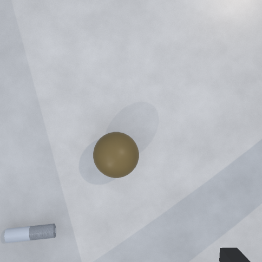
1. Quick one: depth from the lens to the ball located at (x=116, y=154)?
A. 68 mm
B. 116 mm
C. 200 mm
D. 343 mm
D
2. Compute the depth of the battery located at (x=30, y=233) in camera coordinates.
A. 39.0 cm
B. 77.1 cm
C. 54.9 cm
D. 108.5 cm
A
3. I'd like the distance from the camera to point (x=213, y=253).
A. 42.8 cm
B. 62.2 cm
A
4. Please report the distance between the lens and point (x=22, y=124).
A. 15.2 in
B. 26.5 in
A
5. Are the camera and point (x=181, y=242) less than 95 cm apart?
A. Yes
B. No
A
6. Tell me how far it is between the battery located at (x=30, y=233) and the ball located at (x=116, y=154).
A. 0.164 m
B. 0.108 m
A
